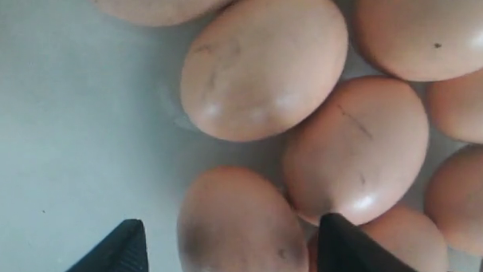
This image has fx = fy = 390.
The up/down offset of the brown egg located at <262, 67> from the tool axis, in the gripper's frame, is 2 inches up.
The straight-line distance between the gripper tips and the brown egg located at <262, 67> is 2 inches.
